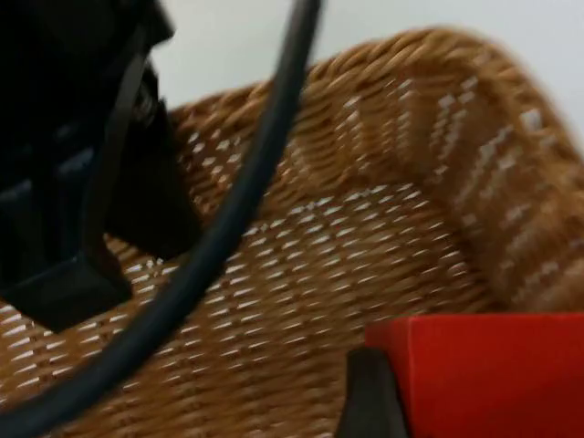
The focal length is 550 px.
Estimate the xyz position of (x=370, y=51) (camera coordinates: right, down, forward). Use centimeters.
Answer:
(3.0, -6.8, 20.8)

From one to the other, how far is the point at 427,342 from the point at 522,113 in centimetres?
13.3

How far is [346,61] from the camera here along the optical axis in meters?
0.21

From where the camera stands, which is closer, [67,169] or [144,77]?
[67,169]

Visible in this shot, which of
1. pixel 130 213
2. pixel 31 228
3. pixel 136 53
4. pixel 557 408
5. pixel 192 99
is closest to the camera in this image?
pixel 557 408

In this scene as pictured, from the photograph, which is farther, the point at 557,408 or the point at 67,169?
the point at 67,169

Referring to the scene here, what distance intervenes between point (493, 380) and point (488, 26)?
16.56 inches

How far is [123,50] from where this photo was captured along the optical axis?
0.16m

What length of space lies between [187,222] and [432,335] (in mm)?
138

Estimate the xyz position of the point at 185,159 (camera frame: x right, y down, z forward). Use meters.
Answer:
(-0.041, -0.029, 0.216)

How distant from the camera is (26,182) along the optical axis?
0.14 metres

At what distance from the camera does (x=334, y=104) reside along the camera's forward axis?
22.0cm

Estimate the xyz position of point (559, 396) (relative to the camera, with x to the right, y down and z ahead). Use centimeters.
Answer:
(4.5, 2.7, 9.4)

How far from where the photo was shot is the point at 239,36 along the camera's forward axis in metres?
0.44

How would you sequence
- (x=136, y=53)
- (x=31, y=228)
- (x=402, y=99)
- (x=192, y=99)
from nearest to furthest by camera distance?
1. (x=31, y=228)
2. (x=136, y=53)
3. (x=402, y=99)
4. (x=192, y=99)

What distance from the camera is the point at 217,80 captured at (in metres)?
0.43

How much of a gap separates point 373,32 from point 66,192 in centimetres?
36.2

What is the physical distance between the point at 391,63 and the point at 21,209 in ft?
0.46

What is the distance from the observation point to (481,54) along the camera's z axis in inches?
8.05

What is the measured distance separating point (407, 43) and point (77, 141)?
0.411 feet

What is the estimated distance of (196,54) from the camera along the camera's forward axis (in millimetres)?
437

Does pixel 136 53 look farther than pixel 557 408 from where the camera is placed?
Yes

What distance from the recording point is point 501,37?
0.45 metres
